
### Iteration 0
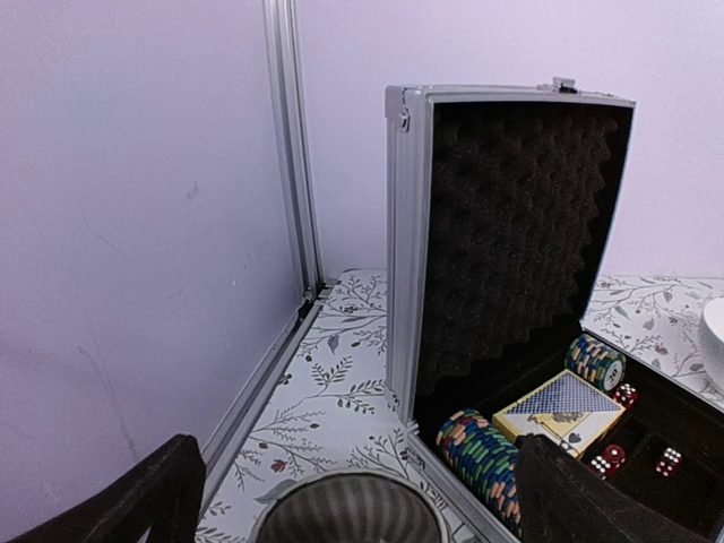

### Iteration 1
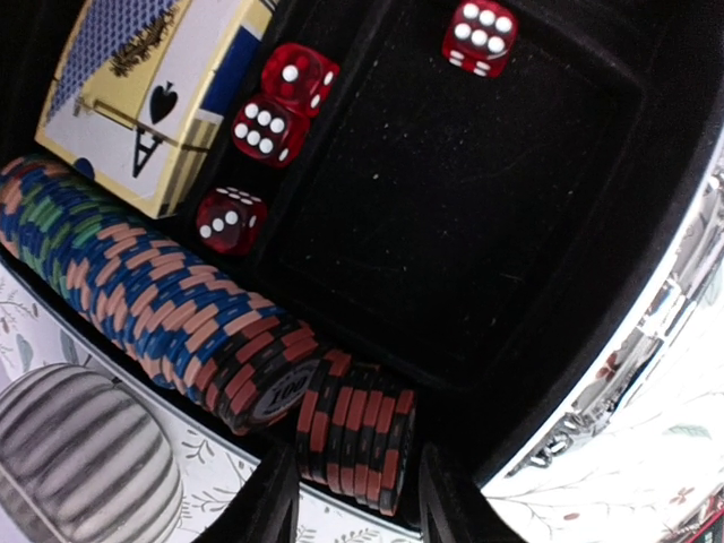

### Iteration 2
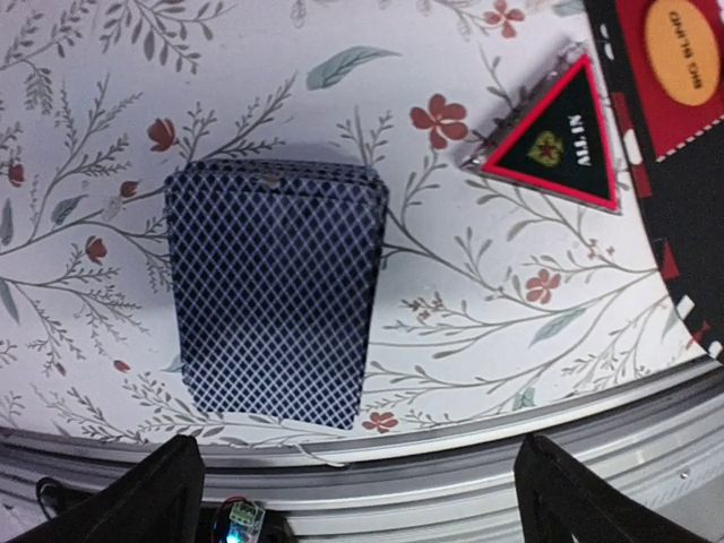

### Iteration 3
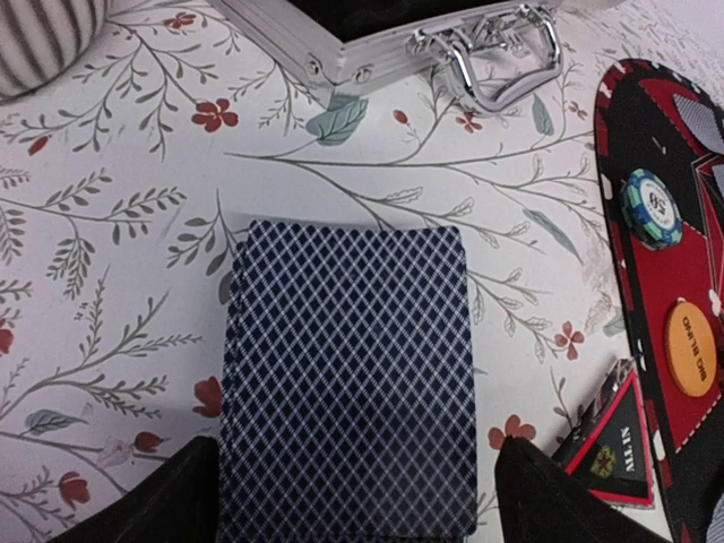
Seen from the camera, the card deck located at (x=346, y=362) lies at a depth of 9.2 centimeters.
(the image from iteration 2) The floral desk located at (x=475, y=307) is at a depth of 14.6 centimeters.
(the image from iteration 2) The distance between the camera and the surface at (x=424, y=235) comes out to 13.6 centimeters.
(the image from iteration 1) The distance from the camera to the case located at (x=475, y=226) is 10.4 centimeters.
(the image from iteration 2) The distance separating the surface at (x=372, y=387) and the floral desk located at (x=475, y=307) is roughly 5.4 centimeters.
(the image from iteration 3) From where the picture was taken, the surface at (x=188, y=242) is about 11.7 centimeters away.
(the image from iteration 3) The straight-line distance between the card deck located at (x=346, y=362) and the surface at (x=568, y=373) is 9.1 centimeters.
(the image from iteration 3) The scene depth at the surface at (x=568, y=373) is 12.8 centimeters.
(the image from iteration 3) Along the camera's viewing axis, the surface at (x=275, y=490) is 7.8 centimeters out.
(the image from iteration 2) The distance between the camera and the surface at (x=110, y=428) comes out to 16.8 centimeters.
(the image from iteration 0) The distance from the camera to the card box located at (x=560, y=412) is 24.0 centimeters.
